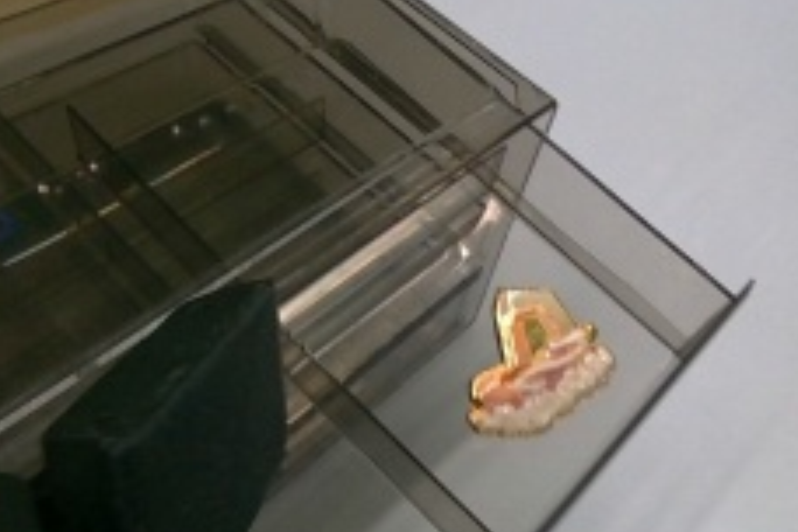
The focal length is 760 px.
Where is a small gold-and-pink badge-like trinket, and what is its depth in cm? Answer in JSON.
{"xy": [530, 390], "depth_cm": 16.3}
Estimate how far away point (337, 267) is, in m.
0.158
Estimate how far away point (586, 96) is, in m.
0.338
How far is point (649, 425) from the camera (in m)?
0.256
